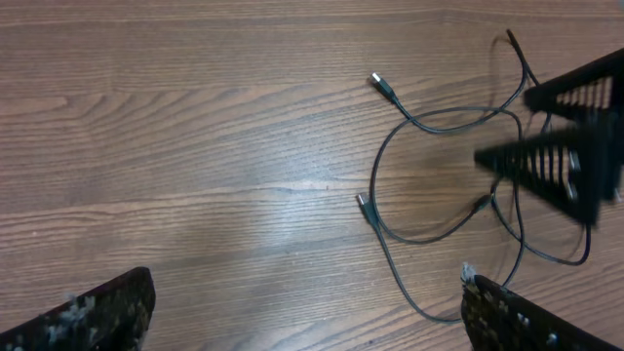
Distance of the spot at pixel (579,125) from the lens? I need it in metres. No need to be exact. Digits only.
0.18

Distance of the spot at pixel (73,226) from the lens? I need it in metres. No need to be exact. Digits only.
0.33

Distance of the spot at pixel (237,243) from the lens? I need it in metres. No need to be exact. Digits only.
0.36

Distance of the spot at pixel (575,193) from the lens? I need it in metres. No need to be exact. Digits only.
0.19

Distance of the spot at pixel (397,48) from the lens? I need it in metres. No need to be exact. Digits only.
0.43

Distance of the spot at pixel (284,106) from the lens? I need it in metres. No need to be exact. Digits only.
0.39

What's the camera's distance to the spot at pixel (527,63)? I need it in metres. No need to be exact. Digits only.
0.46

